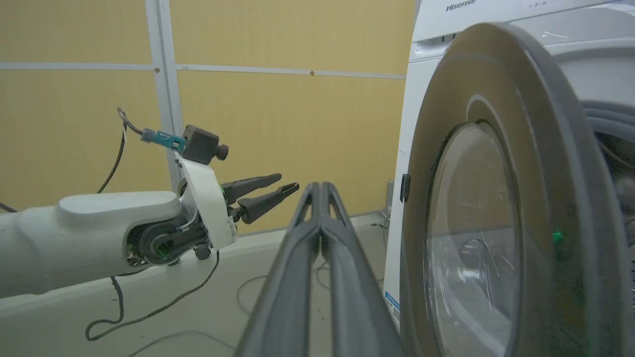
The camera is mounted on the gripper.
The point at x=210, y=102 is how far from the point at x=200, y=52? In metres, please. Roughly 0.175 m
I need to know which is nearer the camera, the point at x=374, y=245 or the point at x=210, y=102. The point at x=210, y=102
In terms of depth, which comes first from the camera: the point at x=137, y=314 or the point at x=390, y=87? The point at x=137, y=314
